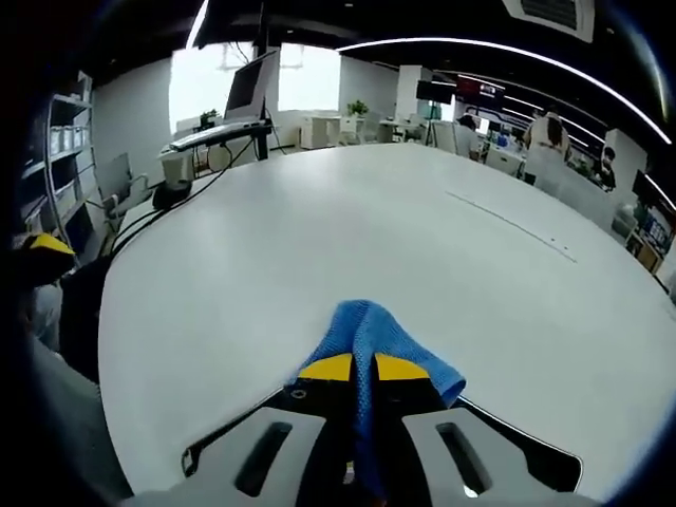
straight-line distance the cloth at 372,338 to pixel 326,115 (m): 5.54
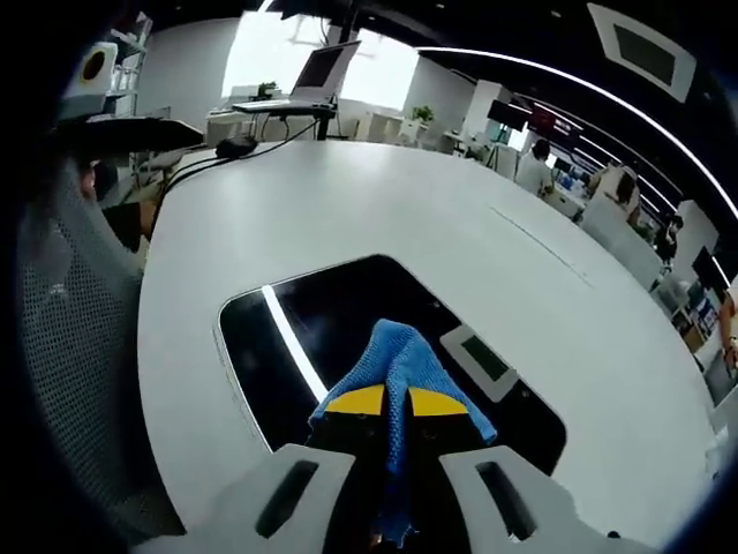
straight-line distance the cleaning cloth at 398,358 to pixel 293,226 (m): 0.18
